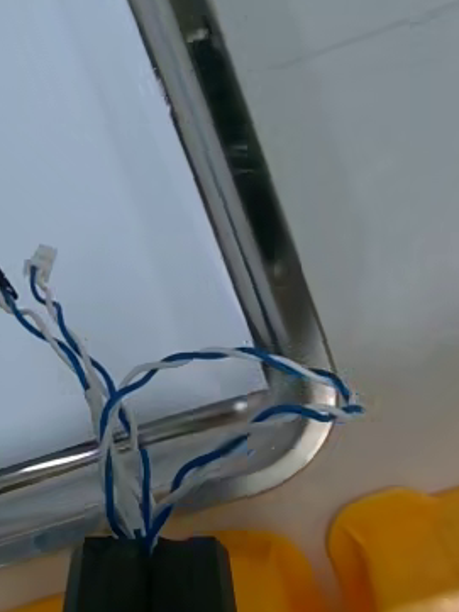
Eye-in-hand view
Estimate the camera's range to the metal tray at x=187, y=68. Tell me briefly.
Around 0.204 meters.
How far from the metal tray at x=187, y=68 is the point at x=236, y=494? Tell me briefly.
roughly 0.151 meters
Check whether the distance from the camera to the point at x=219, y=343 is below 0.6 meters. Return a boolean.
true
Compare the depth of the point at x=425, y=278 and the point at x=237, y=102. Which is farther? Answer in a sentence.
The more distant is the point at x=425, y=278.
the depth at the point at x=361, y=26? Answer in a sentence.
Its depth is about 0.229 meters.
